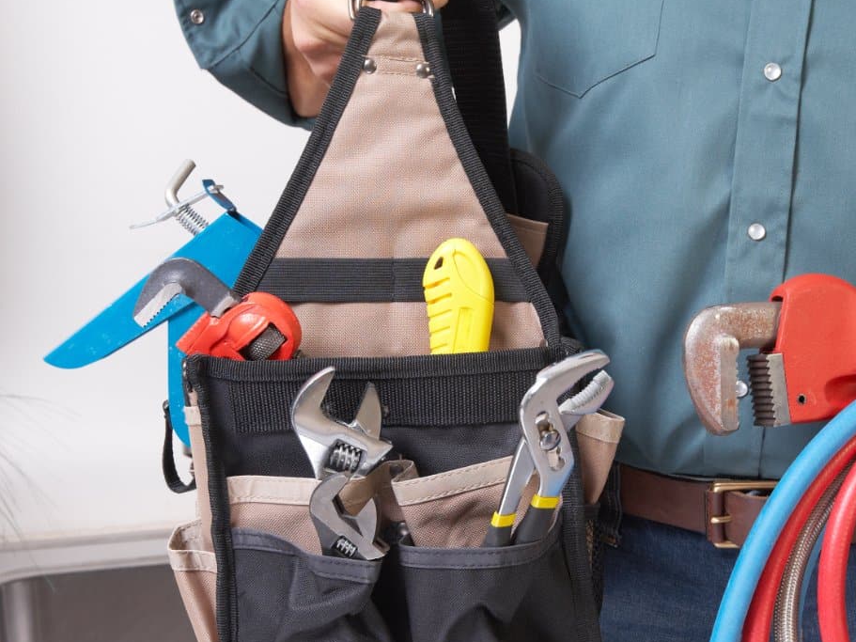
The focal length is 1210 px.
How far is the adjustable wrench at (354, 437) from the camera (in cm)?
66.1
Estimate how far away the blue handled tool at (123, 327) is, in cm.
79.6
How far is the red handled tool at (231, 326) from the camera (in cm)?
70.3
